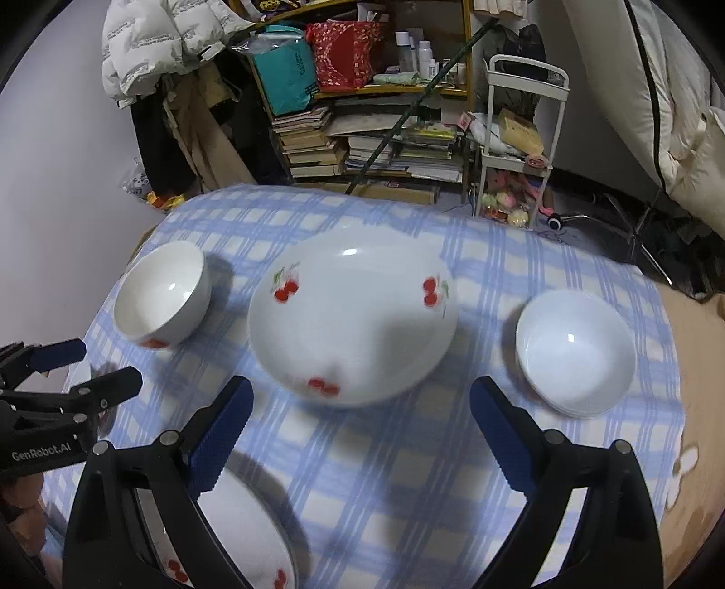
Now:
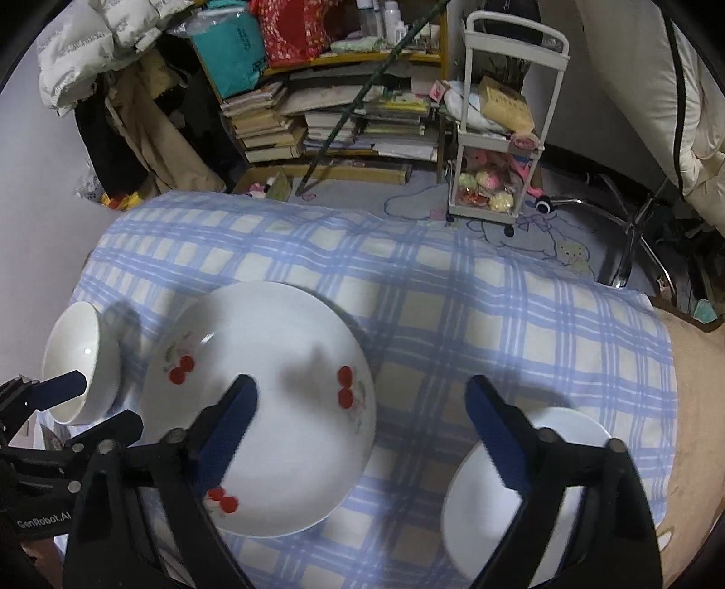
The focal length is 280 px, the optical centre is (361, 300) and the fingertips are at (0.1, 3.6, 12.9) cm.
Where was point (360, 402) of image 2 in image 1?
[444, 296]
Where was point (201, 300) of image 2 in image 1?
[304, 242]
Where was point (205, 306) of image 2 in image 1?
[309, 244]
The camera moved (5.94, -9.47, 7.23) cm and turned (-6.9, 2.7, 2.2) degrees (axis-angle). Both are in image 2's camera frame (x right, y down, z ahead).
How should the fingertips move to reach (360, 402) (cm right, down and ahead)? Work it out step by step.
Match in image 1: (444, 296)
Lens distortion: small
Corrected for the turn = (444, 296) rotated by (6.9, -2.7, -2.2) degrees = (430, 259)
Shift in y = 259 - 402 = -143 px
Pixels from centre = 259 - 300 = -41 px
Depth = (focal length * move down - pixels from centre * move ahead) / shift = (280 * (-9.47) - (-41) * 7.23) / (-143) = (-2651.6 - (-296.43)) / (-143) = -2355.17 / (-143) = 16.5 cm
Right of the camera ~ -0.1 cm
Down from the camera ~ 6.2 cm
Offset = (right, down, depth) - fingertips = (-0.1, 6.2, 16.5) - (0.1, 3.6, 12.9) = (-0.2, 2.6, 3.6) cm
Between the fingers? no
